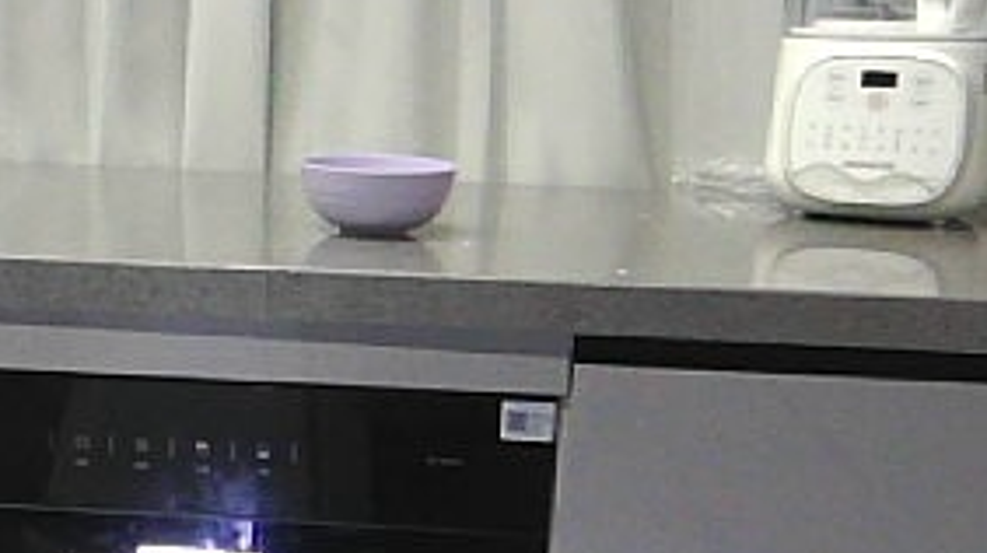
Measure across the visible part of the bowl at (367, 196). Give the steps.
Real size: about 11.3 cm
Edge pixels: (306, 196), (446, 196)
Size in the image = 446 - 306 = 140 px
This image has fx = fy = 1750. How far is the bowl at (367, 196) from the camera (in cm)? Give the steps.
Distance = focal length * real size / size in the image = 1750 * 11.3 / 140 = 141.2 cm
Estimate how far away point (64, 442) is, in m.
1.34
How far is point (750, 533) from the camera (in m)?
1.31
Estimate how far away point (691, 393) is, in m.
1.28
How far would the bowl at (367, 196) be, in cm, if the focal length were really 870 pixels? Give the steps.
Distance = focal length * real size / size in the image = 870 * 11.3 / 140 = 70.2 cm
